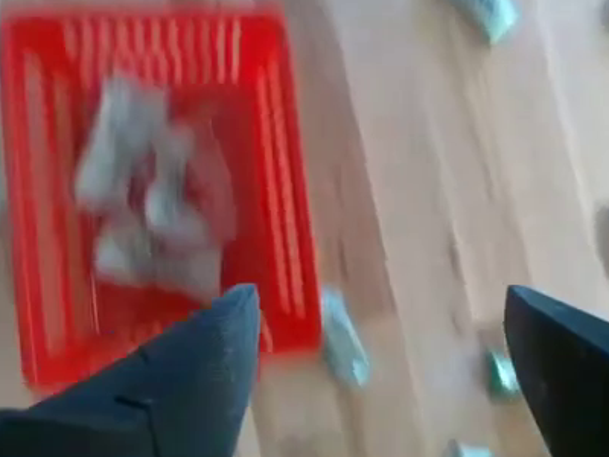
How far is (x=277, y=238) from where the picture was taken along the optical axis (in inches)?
9.69

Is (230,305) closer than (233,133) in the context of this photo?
Yes

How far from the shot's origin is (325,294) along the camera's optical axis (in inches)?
10.52

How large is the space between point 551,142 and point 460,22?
0.308ft

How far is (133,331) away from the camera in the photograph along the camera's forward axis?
0.810 ft

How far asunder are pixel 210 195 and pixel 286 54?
8.3cm

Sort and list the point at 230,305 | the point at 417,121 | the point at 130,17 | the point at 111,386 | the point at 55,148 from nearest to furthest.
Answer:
the point at 111,386 → the point at 230,305 → the point at 130,17 → the point at 55,148 → the point at 417,121

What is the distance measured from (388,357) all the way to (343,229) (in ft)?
0.245

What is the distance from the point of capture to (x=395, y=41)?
0.935 ft

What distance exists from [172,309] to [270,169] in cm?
8.5

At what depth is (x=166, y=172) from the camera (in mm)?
246

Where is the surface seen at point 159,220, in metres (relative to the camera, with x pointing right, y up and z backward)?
(-0.068, 0.004, -0.240)

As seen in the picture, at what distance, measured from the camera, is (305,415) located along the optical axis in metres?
0.261

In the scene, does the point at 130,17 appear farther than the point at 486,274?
No

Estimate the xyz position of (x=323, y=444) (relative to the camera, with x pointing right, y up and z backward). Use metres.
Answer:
(0.010, -0.113, -0.261)

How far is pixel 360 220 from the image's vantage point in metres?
0.273

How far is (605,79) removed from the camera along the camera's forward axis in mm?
308

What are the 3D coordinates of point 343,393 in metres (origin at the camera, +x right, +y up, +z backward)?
(0.021, -0.088, -0.265)

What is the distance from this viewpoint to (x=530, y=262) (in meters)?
0.289

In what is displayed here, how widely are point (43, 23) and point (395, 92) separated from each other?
0.578ft

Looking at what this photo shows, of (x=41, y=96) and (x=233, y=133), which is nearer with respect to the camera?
(x=41, y=96)

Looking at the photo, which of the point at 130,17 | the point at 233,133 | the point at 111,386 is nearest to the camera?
the point at 111,386

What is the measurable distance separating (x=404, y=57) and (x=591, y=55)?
132mm
